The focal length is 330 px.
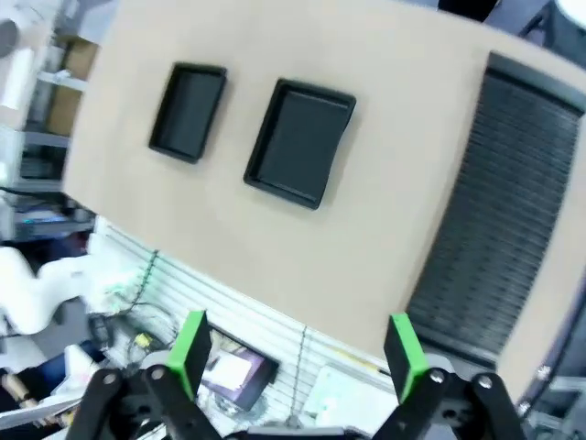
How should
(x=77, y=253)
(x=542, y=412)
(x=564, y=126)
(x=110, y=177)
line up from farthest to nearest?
(x=77, y=253), (x=542, y=412), (x=110, y=177), (x=564, y=126)

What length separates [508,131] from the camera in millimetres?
393

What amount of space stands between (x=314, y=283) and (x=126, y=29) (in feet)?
2.578

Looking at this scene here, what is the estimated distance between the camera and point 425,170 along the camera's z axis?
46.5cm

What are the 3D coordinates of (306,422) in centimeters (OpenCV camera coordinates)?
(3.5, 46.1, 69.5)

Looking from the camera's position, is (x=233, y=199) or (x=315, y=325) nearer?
(x=315, y=325)

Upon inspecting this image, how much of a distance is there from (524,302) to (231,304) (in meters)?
0.624

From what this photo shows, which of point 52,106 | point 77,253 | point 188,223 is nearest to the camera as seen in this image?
point 188,223

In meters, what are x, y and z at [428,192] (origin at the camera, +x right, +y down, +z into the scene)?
(0.208, -0.056, 0.465)

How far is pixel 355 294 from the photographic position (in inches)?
20.38

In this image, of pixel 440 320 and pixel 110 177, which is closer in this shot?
pixel 440 320

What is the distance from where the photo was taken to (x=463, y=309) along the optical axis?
43.7 centimetres

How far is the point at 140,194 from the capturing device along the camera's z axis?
2.197 ft

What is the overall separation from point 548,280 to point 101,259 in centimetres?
106.8

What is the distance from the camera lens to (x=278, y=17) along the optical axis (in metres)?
0.526

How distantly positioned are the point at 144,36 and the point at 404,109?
634mm

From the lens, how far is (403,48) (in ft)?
1.499

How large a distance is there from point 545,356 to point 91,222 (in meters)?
2.429

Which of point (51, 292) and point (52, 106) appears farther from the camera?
point (52, 106)

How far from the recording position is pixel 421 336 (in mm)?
459

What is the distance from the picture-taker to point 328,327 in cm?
53.9

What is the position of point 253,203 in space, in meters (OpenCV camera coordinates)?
(-0.067, -0.046, 0.571)

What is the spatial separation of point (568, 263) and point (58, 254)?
288.6 cm
